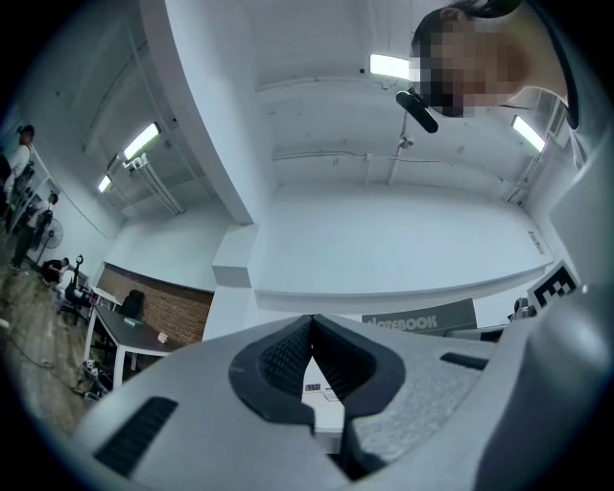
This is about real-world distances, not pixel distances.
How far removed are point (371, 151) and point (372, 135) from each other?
0.25 m

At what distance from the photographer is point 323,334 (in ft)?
0.31

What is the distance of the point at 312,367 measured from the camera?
968 millimetres

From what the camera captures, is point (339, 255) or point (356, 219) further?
point (356, 219)

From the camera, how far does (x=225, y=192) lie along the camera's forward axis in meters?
1.17

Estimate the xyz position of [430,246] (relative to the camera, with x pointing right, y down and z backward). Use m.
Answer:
(1.286, 0.039, -1.265)

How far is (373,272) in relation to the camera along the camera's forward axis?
3.960ft

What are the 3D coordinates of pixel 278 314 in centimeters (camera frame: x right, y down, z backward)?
(-27.4, 65.6, -124.6)

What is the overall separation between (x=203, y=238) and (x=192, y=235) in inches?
12.36

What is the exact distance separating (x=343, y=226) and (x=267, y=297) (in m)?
1.09

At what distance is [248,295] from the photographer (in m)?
1.19

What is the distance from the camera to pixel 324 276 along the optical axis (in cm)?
124.8

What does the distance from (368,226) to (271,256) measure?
109.3cm

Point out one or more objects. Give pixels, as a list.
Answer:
- notebook (423, 320)

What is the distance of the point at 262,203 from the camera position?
1.68 m

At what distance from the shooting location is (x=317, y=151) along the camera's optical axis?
70.55 inches

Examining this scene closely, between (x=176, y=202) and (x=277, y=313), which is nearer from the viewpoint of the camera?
(x=277, y=313)

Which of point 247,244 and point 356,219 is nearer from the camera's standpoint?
point 247,244
